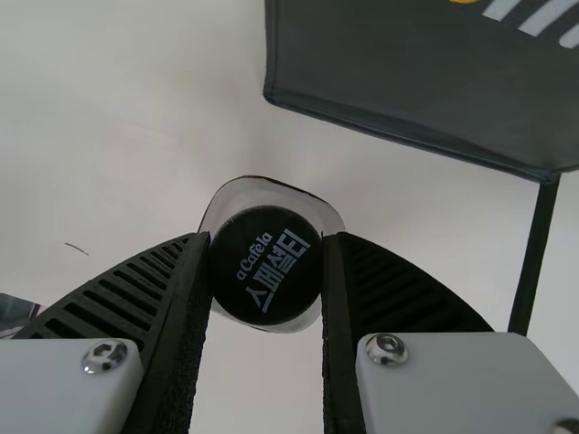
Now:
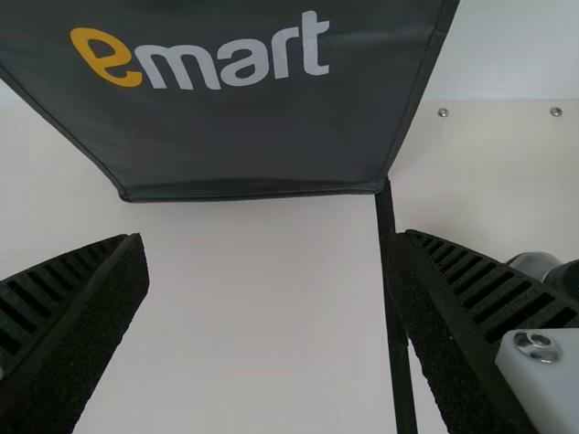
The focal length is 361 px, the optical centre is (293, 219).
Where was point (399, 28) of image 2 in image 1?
out of view
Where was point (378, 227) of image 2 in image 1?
[529, 222]
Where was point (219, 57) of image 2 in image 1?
out of view
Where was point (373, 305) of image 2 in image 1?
[500, 301]
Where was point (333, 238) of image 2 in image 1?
[481, 218]
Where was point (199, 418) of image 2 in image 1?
[305, 359]
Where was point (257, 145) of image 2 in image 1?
[491, 107]
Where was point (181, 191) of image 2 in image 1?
[338, 112]
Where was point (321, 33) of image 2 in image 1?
out of view
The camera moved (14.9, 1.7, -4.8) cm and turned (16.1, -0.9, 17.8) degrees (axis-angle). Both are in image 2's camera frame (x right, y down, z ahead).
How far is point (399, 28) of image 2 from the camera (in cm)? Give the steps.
Match in image 1: out of view, so can't triangulate
Estimated depth ≈ 20.2 cm
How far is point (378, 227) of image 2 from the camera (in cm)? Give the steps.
Match in image 1: (529, 222)
Lens distortion: small
Without the rotation = (529, 222) rotated by (-16.1, 0.9, -17.8) degrees = (546, 248)
Parallax in x = 546 − 378 = 168 px
Pixels from centre = 546 − 293 = 253 px
Depth = (focal length × move right − pixels from centre × move ahead) ÷ parallax = (361 × 14.9 − 253 × (-4.8)) ÷ 168 = (5378.9 − (-1214.4)) ÷ 168 = 6593.3 ÷ 168 = 39.2 cm
